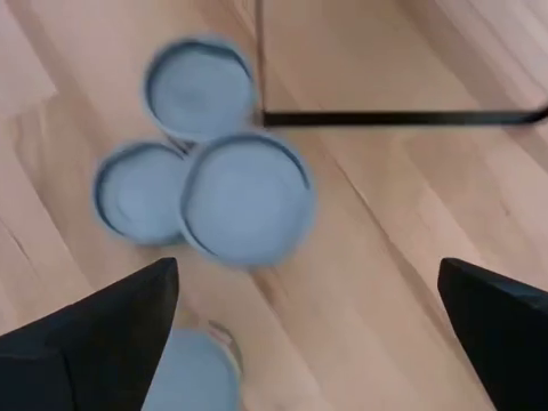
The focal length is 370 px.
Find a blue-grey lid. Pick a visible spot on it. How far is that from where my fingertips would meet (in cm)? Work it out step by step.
Where the fingertips would meet: pixel (315, 271), depth ≈ 10.9 cm
Blue-grey lid: pixel (199, 91), depth ≈ 21.4 cm
Ahead = object depth - fingertip depth = 21.4 - 10.9 = 10.5 cm
Right of the fingertips ≈ -5.7 cm
Down from the fingertips ≈ -8.6 cm
Straight-line distance = sqrt(ahead^2 + right^2 + down^2) = sqrt(10.5^2 + (-5.7)^2 + (-8.6)^2) = 14.7 cm
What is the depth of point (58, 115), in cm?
26.0
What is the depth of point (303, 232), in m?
0.168
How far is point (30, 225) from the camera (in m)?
0.246
